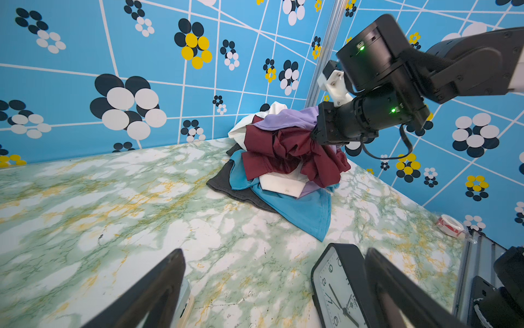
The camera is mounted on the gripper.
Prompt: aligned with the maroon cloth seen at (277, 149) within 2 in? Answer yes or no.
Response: No

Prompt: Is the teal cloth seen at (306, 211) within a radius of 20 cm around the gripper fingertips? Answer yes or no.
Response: No

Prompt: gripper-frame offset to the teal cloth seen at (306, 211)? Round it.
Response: The TCP reaches the teal cloth seen at (306, 211) after a tool-frame translation of 9 cm to the right, 24 cm down and 28 cm forward.

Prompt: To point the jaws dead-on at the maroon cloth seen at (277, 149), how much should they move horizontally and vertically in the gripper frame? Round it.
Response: It's 2 cm to the right and 11 cm down in the gripper's frame.

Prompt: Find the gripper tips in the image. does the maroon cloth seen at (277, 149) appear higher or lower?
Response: The maroon cloth seen at (277, 149) is higher in the image.

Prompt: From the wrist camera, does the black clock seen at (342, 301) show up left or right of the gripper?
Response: Confirmed: right.

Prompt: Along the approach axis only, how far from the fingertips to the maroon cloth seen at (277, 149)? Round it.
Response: Approximately 35 cm.

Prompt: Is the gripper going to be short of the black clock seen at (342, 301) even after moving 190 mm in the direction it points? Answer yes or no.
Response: No

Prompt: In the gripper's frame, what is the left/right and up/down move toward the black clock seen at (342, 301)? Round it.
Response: Aligning the claw with the black clock seen at (342, 301) in the end effector's frame takes 10 cm to the right and 20 cm down.

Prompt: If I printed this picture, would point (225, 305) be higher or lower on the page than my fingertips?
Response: Point (225, 305) is lower in the picture.

